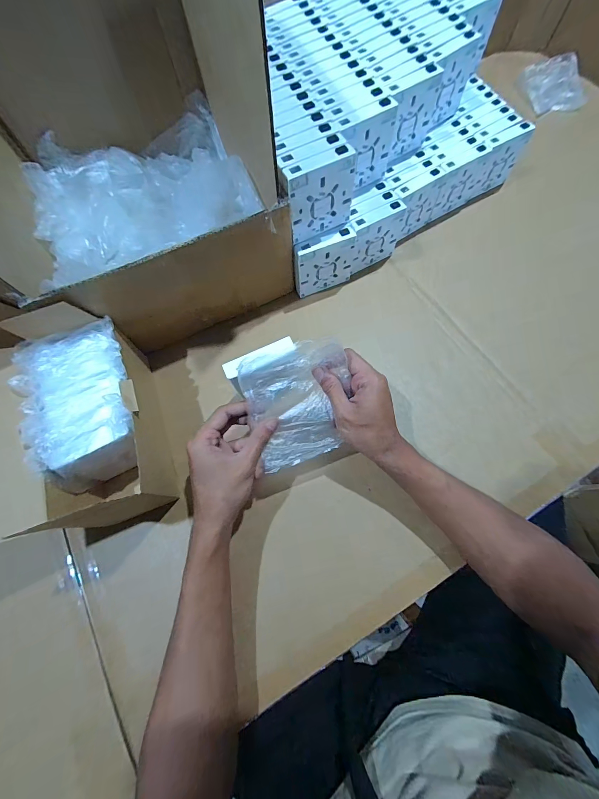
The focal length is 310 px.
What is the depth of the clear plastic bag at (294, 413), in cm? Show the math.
Edge pixels: (293, 344), (324, 454)
Real span ~ 12.7 cm
Apparent span = sqrt((324 - 293)**2 + (454 - 344)**2) = 114 px
Distance = focal length * real span / apparent span = 310 * 12.7 / 114 = 34.5 cm
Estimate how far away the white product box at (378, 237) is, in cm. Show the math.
Edge pixels: (368, 200), (368, 267)
Real span ~ 10.1 cm
Apparent span = 267 - 200 = 67 px
Distance = focal length * real span / apparent span = 310 * 10.1 / 67 = 46.7 cm
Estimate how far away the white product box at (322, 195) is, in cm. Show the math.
Edge pixels: (317, 140), (316, 236)
Real span ~ 11.8 cm
Apparent span = sqrt((317 - 316)**2 + (236 - 140)**2) = 96 px
Distance = focal length * real span / apparent span = 310 * 11.8 / 96 = 38.1 cm
